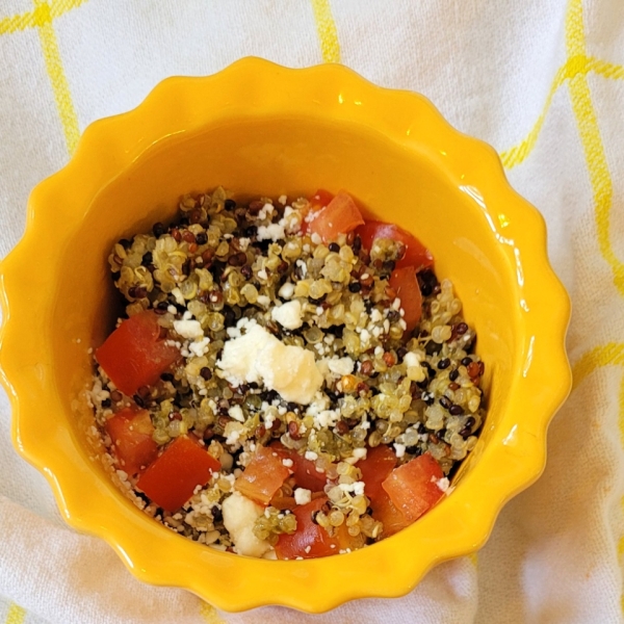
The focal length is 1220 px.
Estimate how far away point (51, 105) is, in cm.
30.7
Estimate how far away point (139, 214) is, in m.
0.27
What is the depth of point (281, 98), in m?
0.26
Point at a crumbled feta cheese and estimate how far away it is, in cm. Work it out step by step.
Pixel: (270, 365)
Edges: (224, 346), (321, 384)
Size in pixels = √((321 − 224)² + (384 − 346)²) = 104 px
Physical size ≈ 2.2 cm
Distance = focal length × physical size ÷ size in pixels = 1220 × 2.2 ÷ 104 = 25.8 cm
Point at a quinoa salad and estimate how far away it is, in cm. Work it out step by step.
Pixel: (284, 374)
Edges: (119, 325), (477, 434)
Size in pixels = √((477 − 119)² + (434 − 325)²) = 374 px
Physical size ≈ 8.0 cm
Distance = focal length × physical size ÷ size in pixels = 1220 × 8.0 ÷ 374 = 26.1 cm
